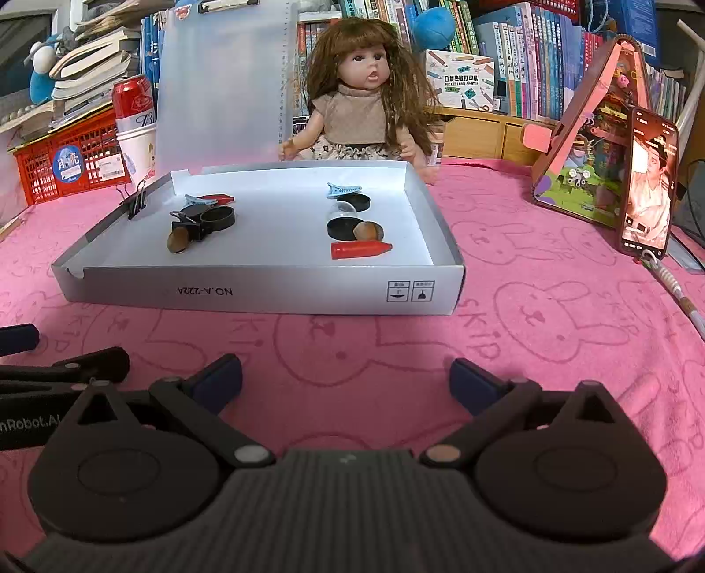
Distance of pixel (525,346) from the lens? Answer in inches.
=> 6.8 in
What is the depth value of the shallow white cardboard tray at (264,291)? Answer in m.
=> 0.185 m
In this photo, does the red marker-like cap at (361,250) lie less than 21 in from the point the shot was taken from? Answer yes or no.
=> Yes
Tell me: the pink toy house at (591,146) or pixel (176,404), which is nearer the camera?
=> Pixel (176,404)
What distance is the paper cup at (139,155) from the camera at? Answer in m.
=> 0.406 m
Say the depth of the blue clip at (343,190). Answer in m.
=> 0.339 m
